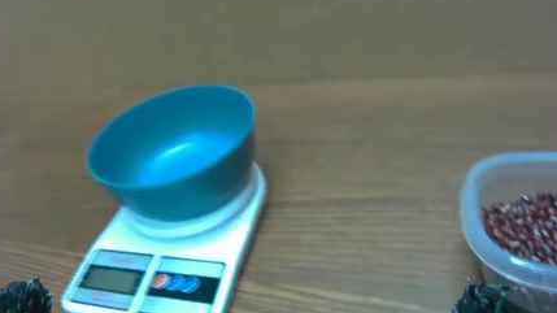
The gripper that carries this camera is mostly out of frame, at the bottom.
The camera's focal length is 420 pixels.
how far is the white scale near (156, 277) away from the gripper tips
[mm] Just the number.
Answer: 302
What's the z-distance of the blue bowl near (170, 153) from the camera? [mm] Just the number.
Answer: 481
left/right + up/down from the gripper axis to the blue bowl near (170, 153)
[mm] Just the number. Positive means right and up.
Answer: -98, -132
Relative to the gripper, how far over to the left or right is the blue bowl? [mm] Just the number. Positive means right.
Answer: -98
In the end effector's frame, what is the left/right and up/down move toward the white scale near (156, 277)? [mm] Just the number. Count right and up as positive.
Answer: -88, -186
